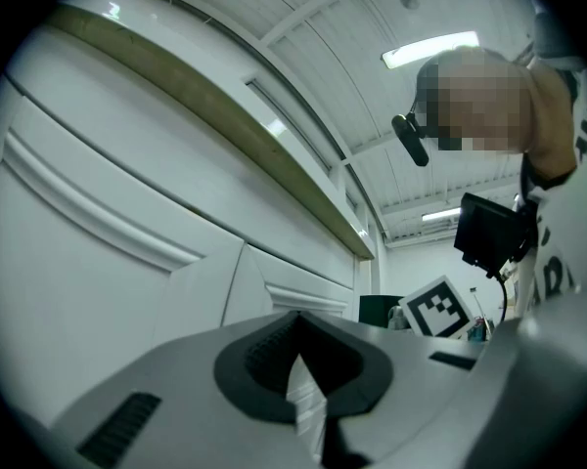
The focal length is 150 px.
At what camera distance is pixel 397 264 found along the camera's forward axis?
11.612 ft

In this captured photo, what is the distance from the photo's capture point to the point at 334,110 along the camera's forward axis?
5.392 feet

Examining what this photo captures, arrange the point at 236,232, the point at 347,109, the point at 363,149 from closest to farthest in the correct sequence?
the point at 236,232 < the point at 347,109 < the point at 363,149

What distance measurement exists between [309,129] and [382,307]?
81.66 inches

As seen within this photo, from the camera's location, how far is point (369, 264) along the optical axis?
6.867ft

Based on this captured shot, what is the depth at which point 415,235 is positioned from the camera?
346.8 centimetres

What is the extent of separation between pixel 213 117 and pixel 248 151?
0.184ft

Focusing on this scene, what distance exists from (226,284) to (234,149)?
148 mm

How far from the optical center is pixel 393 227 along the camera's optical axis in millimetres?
3552

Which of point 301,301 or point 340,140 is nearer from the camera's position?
point 301,301

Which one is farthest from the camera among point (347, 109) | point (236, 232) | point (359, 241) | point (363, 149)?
point (363, 149)

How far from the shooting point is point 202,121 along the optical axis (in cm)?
12.4

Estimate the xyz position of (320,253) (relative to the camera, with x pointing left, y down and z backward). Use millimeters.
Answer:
(-46, 33, -246)

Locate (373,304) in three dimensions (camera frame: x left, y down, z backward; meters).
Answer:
(-0.399, 0.351, -0.636)

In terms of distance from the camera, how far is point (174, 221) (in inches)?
3.82

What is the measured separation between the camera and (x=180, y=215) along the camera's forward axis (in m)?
0.101

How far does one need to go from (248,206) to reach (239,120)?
9.4cm

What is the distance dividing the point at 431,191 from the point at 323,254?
3.580 meters

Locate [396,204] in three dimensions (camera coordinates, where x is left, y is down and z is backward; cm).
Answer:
(-232.2, -69.5, -287.6)

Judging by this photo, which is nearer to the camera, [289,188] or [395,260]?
[289,188]

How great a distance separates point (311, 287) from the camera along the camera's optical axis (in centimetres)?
21.3

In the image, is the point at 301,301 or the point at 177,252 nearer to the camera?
the point at 177,252

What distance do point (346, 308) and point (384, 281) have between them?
11.140 ft
